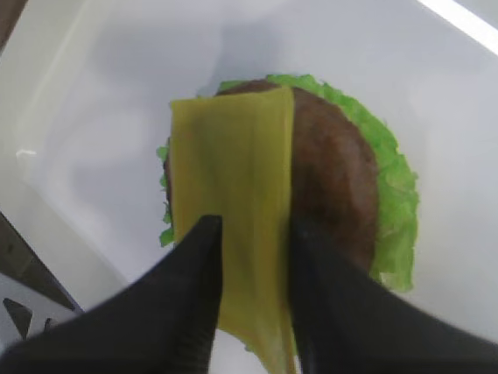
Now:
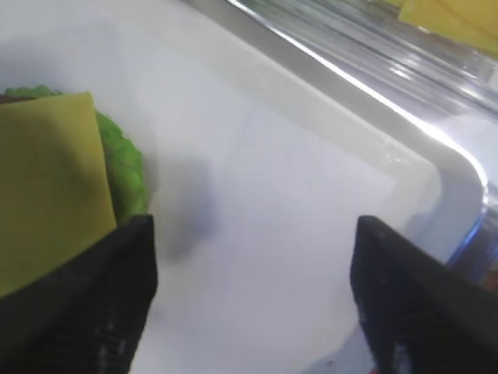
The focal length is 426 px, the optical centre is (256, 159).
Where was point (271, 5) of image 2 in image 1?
out of view
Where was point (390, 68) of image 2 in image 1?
out of view
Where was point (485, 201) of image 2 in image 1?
out of view
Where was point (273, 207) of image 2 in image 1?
out of view
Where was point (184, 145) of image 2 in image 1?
[465, 170]
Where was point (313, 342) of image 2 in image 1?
out of view
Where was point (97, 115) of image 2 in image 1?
[369, 118]
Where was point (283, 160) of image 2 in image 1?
out of view
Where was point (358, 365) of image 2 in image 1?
out of view
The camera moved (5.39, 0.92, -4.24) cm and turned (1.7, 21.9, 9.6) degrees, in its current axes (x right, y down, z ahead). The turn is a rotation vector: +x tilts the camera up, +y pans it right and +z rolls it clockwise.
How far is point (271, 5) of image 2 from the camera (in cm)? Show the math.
Same point in image 1: out of view, so can't triangulate
Depth by eye ≈ 20.7 cm
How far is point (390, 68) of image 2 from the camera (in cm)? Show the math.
Same point in image 1: out of view, so can't triangulate
Depth by eye ≈ 22.0 cm
